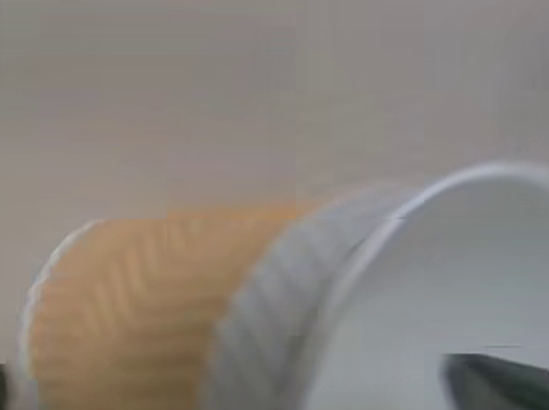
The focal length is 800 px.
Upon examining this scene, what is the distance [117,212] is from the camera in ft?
0.620

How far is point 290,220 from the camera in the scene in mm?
111

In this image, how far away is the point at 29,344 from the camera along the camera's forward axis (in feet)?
0.560

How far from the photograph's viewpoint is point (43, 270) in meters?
0.174
